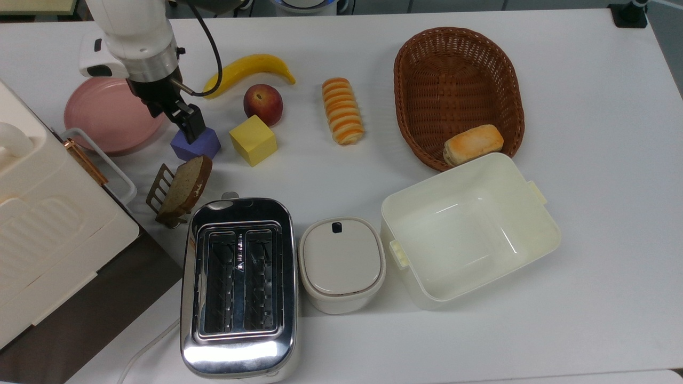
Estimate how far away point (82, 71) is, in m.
0.64
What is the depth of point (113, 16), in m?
0.55
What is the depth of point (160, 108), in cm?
74.1
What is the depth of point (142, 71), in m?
0.64
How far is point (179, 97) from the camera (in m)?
0.73
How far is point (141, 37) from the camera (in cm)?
59.0
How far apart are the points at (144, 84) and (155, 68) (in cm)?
4.5
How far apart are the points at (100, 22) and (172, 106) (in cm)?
18.0
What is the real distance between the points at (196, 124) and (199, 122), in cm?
0.7
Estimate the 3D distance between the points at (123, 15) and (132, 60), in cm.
7.6
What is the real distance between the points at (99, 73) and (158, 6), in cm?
14.1
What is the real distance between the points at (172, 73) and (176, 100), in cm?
5.1
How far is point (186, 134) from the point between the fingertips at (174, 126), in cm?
5.6
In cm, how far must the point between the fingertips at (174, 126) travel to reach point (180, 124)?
7.5
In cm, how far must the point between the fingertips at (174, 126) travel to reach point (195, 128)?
8.3
